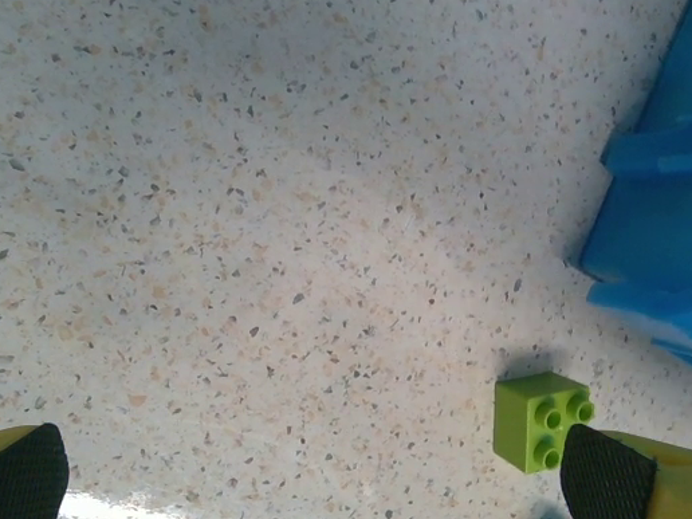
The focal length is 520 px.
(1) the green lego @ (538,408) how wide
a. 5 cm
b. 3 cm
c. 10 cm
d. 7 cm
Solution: b
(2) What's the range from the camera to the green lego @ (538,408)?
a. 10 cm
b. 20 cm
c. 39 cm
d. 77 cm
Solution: b
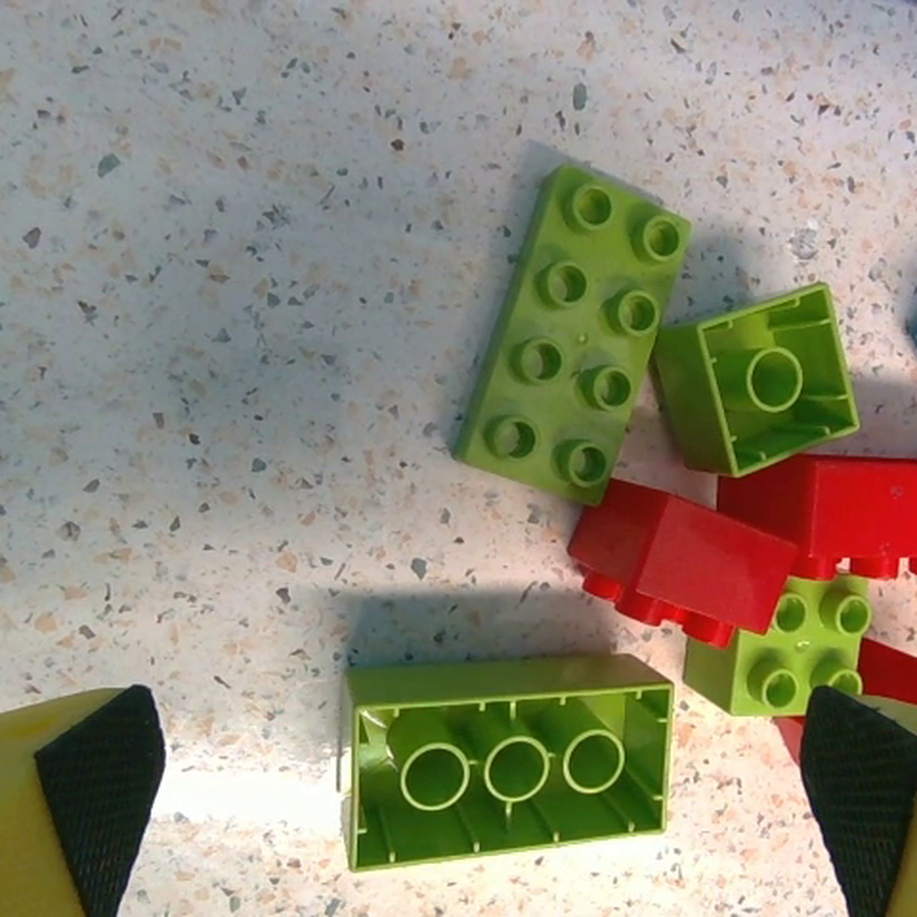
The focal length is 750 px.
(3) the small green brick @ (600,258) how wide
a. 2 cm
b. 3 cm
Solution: b
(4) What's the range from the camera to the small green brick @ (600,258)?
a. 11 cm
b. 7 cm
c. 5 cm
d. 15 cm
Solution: d
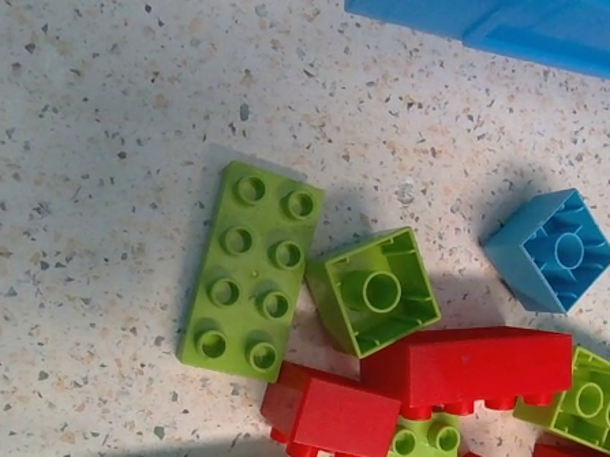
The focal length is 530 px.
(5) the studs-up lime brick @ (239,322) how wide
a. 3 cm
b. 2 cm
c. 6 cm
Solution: a
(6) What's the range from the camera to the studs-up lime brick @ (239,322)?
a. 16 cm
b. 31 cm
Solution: a
